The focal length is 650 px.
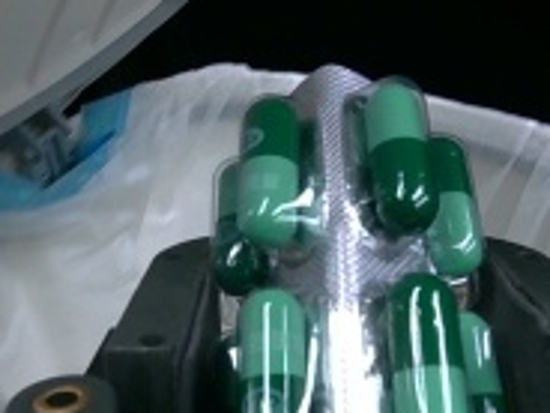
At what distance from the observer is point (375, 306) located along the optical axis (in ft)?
0.273

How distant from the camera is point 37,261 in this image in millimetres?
220

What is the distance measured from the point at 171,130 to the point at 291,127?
0.575 feet

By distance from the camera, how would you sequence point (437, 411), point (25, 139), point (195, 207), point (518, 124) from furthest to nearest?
point (195, 207) > point (518, 124) > point (25, 139) > point (437, 411)

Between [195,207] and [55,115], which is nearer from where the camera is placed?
[55,115]

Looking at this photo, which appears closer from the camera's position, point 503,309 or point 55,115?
point 503,309

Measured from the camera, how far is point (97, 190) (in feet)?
0.722

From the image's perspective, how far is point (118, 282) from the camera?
25.9 cm

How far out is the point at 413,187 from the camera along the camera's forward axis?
8.7 centimetres

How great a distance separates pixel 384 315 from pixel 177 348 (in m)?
0.027

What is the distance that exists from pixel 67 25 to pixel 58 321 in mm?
105

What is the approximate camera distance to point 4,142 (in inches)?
8.61

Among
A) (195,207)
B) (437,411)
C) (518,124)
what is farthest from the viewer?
(195,207)

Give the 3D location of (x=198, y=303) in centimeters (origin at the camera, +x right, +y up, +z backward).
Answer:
(-1.0, -1.3, -8.5)

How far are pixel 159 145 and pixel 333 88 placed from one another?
0.161 m

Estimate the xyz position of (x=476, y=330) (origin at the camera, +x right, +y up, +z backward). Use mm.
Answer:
(27, -16, -85)

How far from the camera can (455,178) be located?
95 millimetres

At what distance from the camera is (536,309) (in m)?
0.081

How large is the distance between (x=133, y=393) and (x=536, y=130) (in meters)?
0.208

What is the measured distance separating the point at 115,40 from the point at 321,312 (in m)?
0.190

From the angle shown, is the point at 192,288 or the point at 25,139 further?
the point at 25,139

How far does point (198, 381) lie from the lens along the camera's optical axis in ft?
0.256

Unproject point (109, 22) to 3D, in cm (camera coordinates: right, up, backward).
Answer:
(-5.8, 6.5, -23.4)
